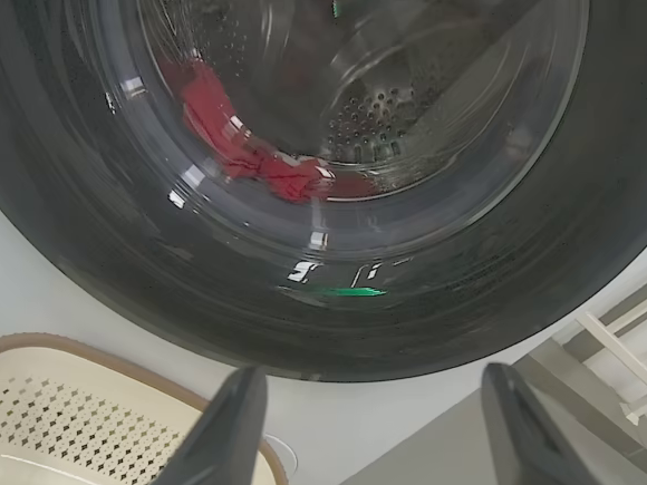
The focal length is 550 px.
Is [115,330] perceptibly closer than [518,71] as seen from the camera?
No

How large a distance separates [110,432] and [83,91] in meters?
0.327

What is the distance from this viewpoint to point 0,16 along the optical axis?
0.353 metres

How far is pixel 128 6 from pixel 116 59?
4.1 centimetres

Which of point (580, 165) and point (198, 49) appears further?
point (198, 49)

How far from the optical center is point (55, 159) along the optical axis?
0.391 meters

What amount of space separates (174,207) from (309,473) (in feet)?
1.134

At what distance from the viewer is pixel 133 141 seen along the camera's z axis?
0.415 metres

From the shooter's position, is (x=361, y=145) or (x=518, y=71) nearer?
(x=518, y=71)

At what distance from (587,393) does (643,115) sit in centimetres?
153.2

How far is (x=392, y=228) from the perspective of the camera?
452mm

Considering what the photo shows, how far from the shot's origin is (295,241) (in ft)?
1.503

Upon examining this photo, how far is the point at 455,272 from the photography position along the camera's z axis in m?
0.413

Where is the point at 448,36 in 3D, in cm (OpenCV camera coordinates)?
(9.0, -14.5, 40.5)

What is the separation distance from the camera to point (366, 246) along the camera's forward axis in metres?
0.450

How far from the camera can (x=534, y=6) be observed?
1.172 feet

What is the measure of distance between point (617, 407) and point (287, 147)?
1698 millimetres

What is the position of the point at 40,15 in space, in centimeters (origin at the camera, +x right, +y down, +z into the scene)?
(-16.8, -13.5, 36.2)

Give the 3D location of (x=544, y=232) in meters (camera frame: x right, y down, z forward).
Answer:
(0.161, -0.007, 0.386)

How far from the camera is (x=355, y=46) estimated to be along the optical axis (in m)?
0.439

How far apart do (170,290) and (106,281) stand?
0.046m
